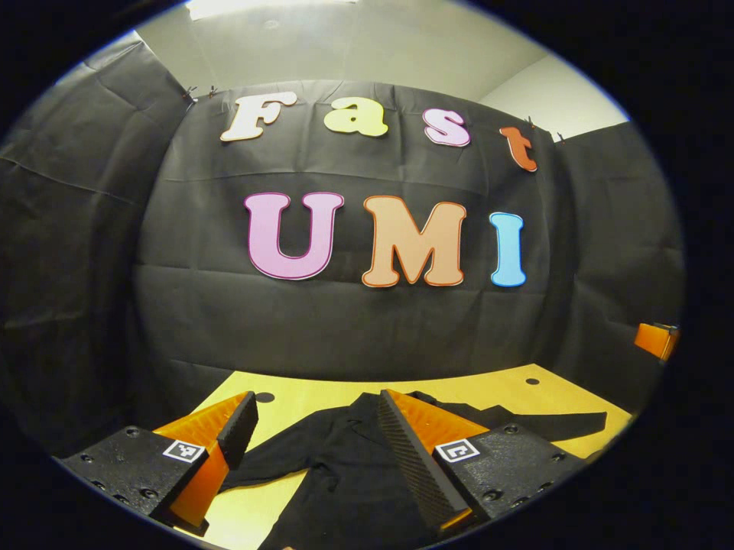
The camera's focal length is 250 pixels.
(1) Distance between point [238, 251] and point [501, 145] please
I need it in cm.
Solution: 114.6
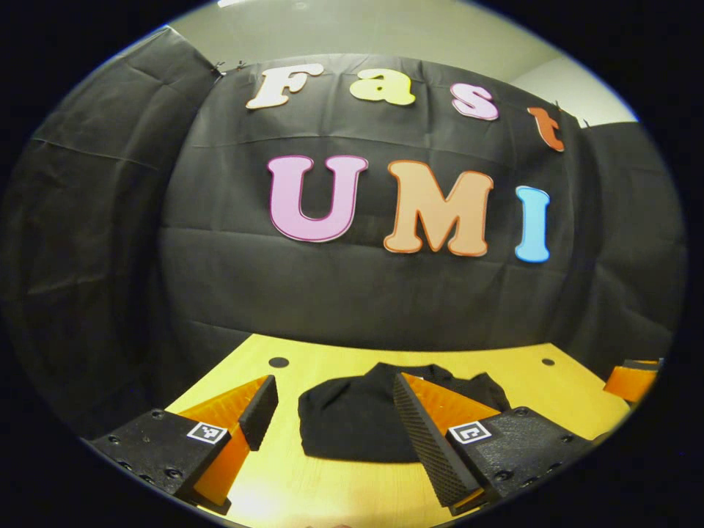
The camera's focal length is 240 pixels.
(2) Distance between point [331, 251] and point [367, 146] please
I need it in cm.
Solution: 37.5
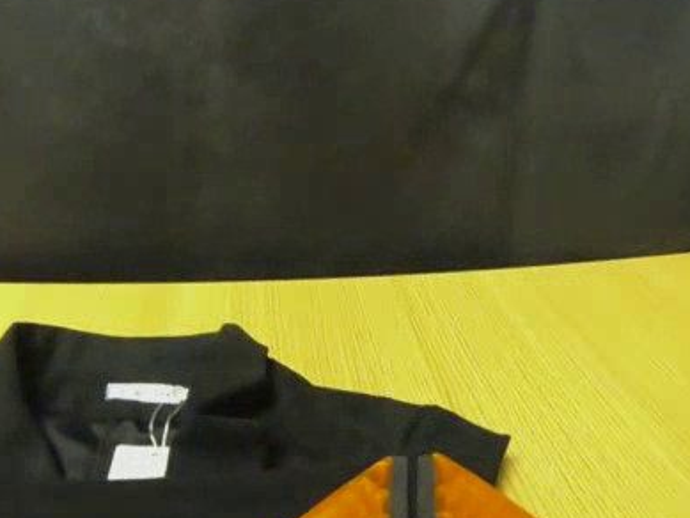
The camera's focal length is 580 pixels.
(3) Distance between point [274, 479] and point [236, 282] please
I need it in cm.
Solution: 24.2
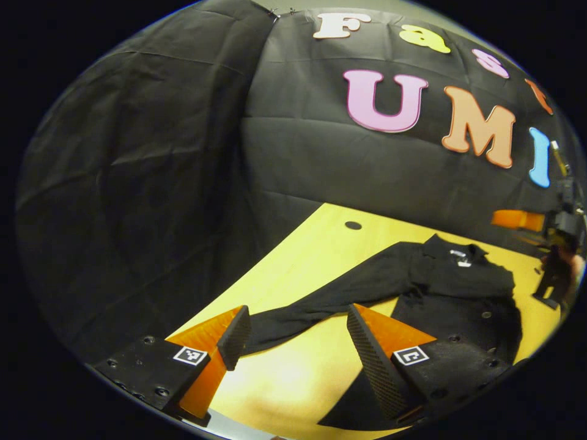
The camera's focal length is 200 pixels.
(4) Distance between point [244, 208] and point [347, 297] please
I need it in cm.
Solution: 67.0
